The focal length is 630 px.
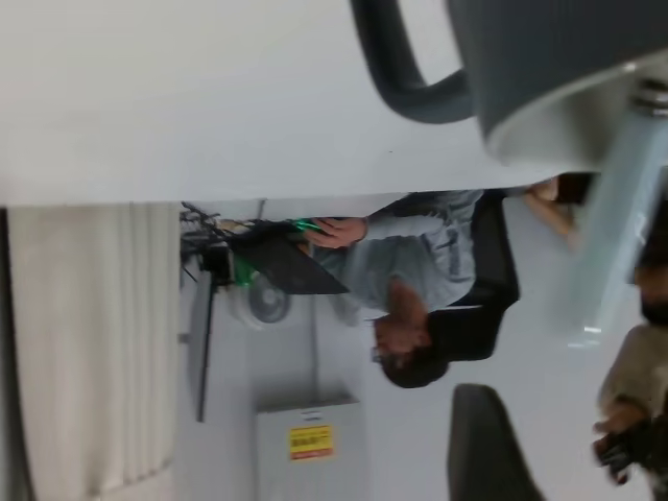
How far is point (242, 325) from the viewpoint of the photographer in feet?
10.073

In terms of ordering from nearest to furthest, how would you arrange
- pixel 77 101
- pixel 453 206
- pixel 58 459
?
pixel 77 101, pixel 58 459, pixel 453 206

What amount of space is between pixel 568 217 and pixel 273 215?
76.04 inches

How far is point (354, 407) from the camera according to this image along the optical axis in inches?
124.68

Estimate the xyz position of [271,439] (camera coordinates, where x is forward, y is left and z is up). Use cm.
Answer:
(309.7, 27.8, -89.2)

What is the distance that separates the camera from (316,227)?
1574 mm

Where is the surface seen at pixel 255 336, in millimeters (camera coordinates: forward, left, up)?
(3099, 361, -391)

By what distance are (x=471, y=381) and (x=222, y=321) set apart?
1.247 m

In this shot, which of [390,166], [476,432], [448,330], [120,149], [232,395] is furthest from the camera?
[232,395]

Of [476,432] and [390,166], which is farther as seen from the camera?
[390,166]

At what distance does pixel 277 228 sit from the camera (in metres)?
1.639

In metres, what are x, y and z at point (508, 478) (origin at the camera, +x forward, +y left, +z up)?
(0.088, -0.025, -0.031)

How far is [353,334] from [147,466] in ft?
8.082

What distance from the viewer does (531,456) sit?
3.162 metres

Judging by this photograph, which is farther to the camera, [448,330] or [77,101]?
[448,330]

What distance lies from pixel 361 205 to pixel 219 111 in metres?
0.980

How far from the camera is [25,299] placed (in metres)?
0.688

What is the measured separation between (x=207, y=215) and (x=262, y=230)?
35.0 cm

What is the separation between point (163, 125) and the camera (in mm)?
390

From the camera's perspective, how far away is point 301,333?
123.61 inches

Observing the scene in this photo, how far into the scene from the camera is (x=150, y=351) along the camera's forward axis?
74.3 centimetres

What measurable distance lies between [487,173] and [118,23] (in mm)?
451

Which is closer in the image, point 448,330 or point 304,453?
point 448,330
